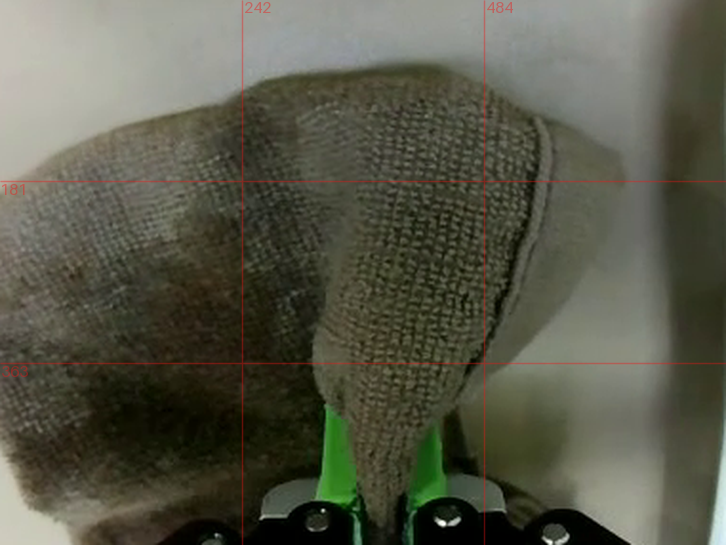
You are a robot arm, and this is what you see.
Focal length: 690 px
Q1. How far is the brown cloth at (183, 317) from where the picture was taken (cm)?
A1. 14.3 cm

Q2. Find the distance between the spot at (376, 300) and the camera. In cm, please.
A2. 12.2 cm

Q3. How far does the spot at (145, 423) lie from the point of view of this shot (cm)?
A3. 15.3 cm

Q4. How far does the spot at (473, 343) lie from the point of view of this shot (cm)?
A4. 12.2 cm

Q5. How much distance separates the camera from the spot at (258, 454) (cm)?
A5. 15.7 cm

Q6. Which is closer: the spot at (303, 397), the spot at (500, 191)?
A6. the spot at (500, 191)

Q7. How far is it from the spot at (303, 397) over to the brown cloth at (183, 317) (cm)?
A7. 3.2 cm

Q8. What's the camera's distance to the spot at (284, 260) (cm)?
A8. 13.7 cm

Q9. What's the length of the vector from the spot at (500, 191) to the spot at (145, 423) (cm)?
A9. 9.5 cm

